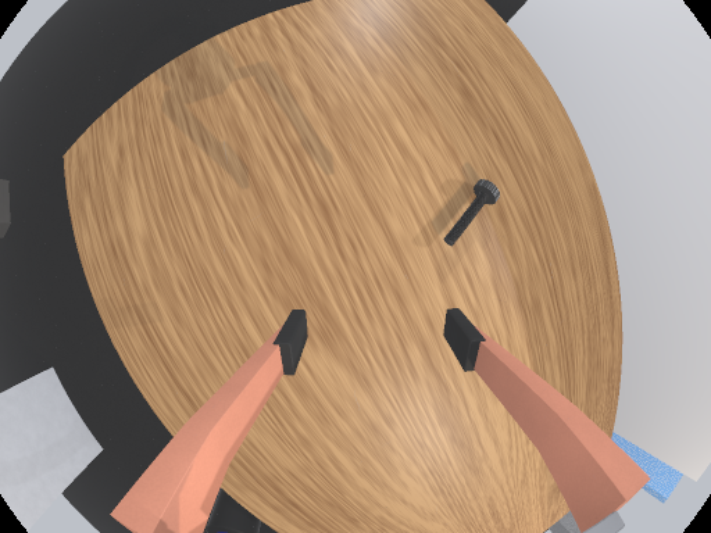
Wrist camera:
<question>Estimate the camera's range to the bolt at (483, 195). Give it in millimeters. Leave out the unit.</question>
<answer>241</answer>
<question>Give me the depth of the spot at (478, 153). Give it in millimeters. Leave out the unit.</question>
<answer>258</answer>
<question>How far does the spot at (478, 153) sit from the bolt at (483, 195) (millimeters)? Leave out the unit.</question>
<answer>59</answer>
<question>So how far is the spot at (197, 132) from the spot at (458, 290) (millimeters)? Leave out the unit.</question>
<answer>328</answer>
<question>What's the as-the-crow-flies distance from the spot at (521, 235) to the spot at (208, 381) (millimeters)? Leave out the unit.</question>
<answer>394</answer>
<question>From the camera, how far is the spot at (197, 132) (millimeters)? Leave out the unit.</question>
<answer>220</answer>
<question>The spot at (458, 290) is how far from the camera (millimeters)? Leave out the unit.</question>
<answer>263</answer>
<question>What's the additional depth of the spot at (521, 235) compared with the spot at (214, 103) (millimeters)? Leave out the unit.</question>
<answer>51</answer>
